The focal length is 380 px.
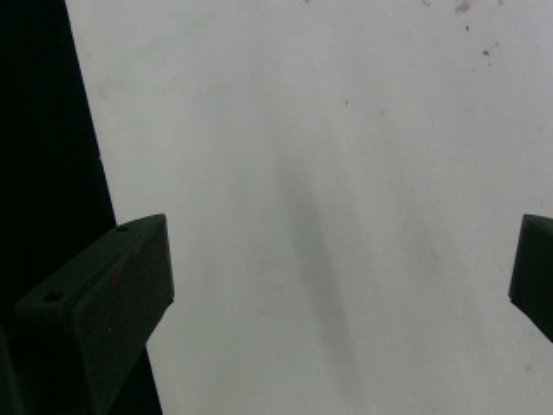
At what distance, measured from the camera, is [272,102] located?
6.88 inches

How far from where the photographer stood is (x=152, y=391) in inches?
7.35

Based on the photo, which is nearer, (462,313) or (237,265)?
(462,313)

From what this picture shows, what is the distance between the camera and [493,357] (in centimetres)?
14.8

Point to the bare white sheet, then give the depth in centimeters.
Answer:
(372, 173), 16.2 centimeters

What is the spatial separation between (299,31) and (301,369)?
0.503 feet

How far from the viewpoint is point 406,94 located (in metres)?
0.160

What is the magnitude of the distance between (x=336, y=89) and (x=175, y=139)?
8.1 centimetres

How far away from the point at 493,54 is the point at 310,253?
116mm

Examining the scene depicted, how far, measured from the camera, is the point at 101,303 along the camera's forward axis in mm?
69

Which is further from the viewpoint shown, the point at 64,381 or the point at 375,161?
the point at 375,161

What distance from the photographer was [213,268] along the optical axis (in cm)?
17.9

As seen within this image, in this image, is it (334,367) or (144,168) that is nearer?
(334,367)

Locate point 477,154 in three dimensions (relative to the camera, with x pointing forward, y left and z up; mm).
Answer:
(152, -85, 22)

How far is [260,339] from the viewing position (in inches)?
6.79

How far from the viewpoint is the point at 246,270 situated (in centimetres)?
17.5

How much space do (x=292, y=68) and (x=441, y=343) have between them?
13.8cm

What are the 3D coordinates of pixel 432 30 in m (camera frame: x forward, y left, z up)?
(0.158, -0.068, 0.077)
